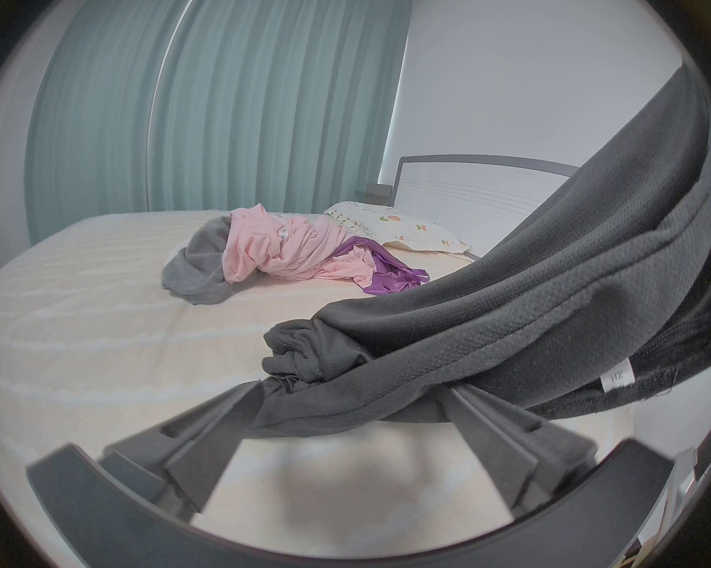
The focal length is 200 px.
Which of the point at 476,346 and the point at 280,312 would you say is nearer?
the point at 476,346

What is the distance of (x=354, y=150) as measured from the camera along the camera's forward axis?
1370 mm

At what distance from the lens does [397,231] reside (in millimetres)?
683

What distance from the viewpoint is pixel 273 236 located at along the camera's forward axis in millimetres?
289

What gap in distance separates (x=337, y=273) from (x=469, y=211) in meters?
0.723

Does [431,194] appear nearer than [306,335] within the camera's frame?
No

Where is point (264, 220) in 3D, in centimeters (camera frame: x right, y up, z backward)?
(-15.0, 10.6, -30.6)

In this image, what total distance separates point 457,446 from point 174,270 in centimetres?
41.4

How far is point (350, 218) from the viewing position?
907mm

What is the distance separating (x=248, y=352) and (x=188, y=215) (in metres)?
0.934

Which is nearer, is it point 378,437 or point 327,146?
point 378,437

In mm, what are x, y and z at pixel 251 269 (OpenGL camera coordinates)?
(-162, 23, -291)

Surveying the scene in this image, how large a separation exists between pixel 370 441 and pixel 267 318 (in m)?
0.189

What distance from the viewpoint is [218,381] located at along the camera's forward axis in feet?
0.493

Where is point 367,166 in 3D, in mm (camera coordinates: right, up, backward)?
(98, 941, -1470)

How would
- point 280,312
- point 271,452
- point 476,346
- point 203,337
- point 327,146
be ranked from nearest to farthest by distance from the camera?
point 476,346 → point 271,452 → point 203,337 → point 280,312 → point 327,146

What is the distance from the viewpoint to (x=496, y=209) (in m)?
0.668

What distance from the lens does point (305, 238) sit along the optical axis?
1.106 feet

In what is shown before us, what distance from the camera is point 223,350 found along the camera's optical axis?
0.601 feet

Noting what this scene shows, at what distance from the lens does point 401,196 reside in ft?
3.918

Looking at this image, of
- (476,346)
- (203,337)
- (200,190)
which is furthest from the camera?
(200,190)

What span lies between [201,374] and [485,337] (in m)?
0.222

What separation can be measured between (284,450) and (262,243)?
0.259 m
